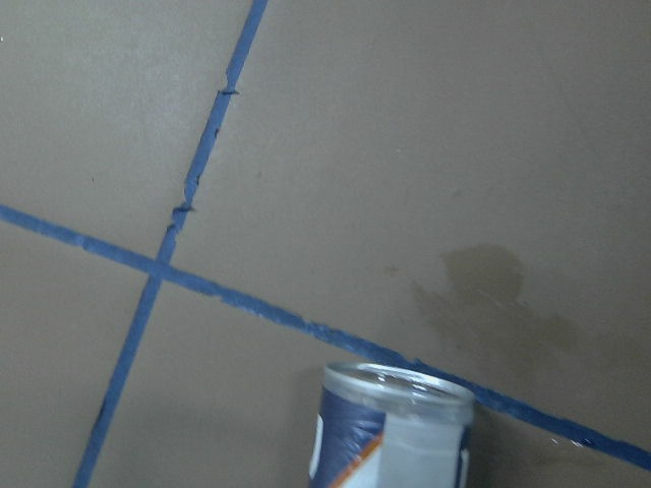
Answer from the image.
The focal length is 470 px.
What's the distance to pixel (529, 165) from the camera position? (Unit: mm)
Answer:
285
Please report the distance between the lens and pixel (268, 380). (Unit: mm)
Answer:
290
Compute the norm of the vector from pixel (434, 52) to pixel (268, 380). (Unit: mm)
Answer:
233
